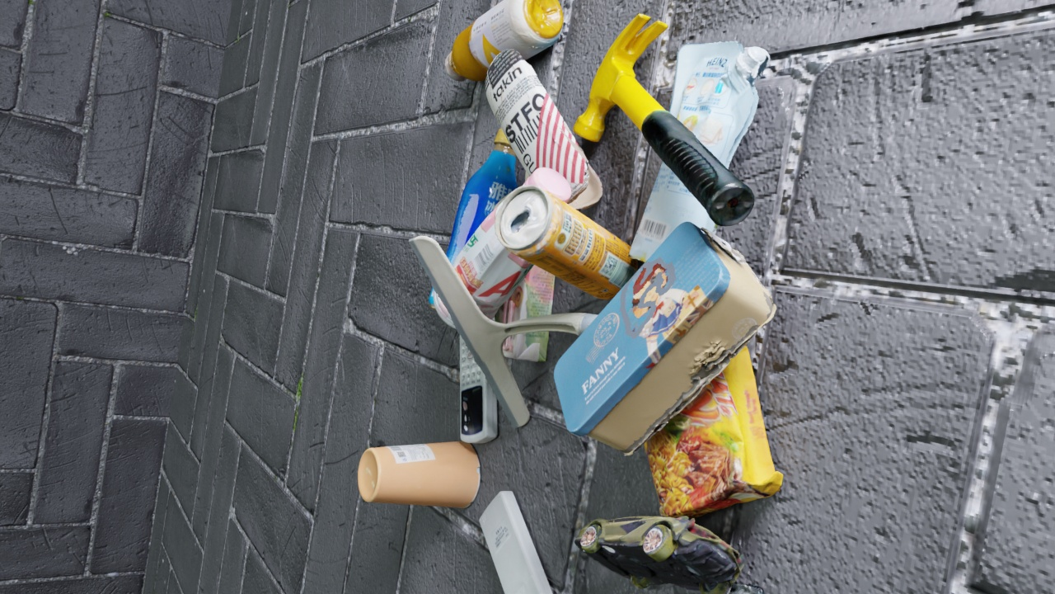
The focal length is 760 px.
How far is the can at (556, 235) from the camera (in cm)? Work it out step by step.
Opposite edges: (497, 205), (630, 277)
Physical size ≈ 13.0 cm
Size in pixels = sqrt((630 - 497)^2 + (277 - 205)^2) = 151 px
Depth = focal length * physical size / size in pixels = 760 * 13.0 / 151 = 65.4 cm
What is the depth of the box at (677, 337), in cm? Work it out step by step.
Opposite edges: (742, 256), (573, 434)
Physical size ≈ 18.4 cm
Size in pixels = sqrt((742 - 573)^2 + (434 - 256)^2) = 245 px
Depth = focal length * physical size / size in pixels = 760 * 18.4 / 245 = 57.1 cm
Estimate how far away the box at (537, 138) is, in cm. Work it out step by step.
Opposite edges: (496, 55), (587, 208)
Physical size ≈ 17.1 cm
Size in pixels = sqrt((587 - 496)^2 + (208 - 55)^2) = 178 px
Depth = focal length * physical size / size in pixels = 760 * 17.1 / 178 = 73.0 cm
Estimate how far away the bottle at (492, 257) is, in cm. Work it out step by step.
Opposite edges: (562, 176), (445, 322)
Physical size ≈ 18.0 cm
Size in pixels = sqrt((562 - 445)^2 + (322 - 176)^2) = 187 px
Depth = focal length * physical size / size in pixels = 760 * 18.0 / 187 = 73.2 cm
